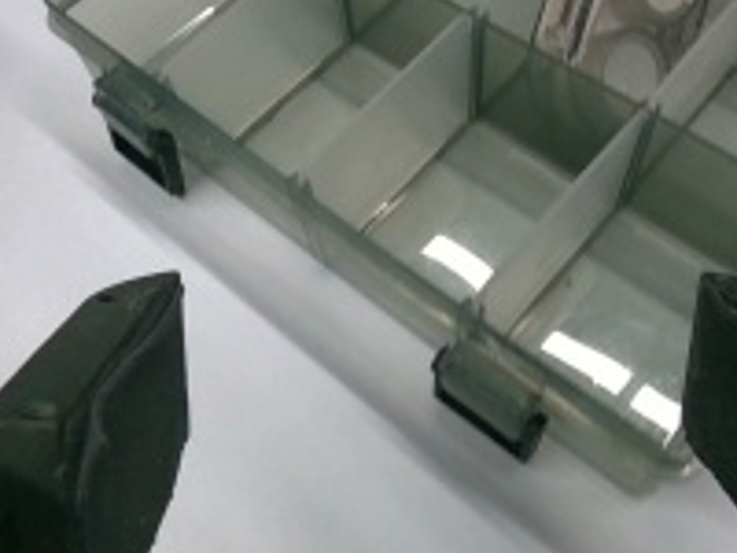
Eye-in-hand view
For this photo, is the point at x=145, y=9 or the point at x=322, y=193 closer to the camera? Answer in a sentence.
The point at x=322, y=193 sits closer.

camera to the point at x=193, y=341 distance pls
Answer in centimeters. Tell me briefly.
About 20.8 centimeters from the camera.

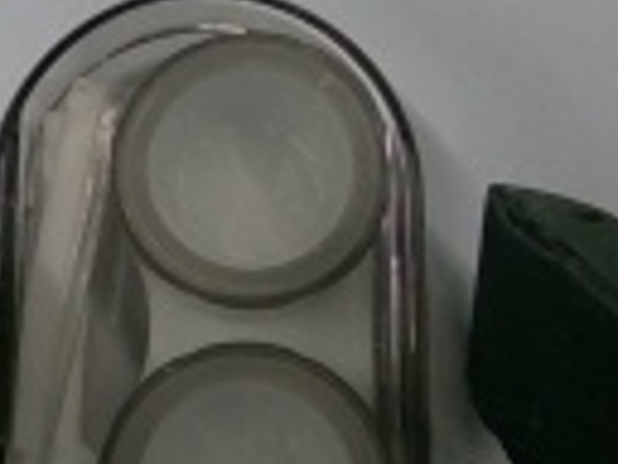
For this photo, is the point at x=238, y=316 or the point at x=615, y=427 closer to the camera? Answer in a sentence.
The point at x=615, y=427 sits closer.

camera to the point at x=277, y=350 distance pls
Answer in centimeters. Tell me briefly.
About 9.5 centimeters from the camera.

